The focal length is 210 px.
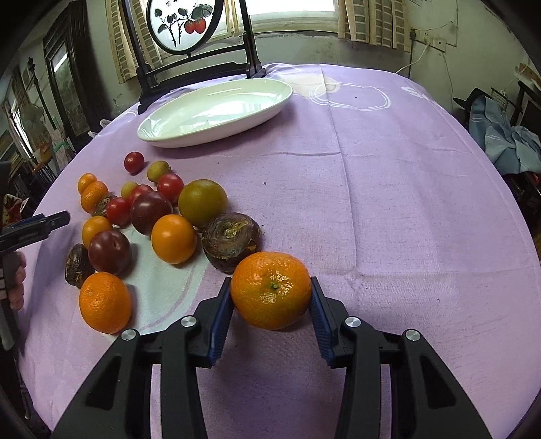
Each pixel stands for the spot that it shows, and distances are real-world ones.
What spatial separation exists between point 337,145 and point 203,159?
15.5cm

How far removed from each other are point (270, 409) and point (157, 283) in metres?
0.12

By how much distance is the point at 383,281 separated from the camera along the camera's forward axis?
0.387 ft

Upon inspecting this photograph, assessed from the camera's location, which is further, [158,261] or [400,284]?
[158,261]

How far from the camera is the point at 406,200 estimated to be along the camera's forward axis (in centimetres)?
15.4

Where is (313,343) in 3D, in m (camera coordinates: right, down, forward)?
(0.024, 0.065, 0.105)

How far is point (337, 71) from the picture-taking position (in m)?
0.39

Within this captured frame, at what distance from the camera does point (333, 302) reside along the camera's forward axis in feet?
0.30

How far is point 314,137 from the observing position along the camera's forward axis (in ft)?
0.74

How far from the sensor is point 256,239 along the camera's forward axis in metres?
0.13

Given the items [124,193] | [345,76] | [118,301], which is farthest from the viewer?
[345,76]

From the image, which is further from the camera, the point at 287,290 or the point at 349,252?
the point at 349,252

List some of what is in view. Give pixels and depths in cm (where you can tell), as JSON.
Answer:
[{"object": "purple tablecloth", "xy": [388, 202], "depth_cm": 15.6}, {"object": "white oval dish", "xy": [216, 111], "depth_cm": 30.2}, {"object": "painted round panel", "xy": [186, 26]}]

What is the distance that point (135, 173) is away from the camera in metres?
0.24

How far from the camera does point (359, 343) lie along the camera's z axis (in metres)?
0.06

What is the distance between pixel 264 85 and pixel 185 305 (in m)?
0.38

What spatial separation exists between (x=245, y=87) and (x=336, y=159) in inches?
10.75

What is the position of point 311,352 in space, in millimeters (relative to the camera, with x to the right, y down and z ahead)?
(22, 69, 101)
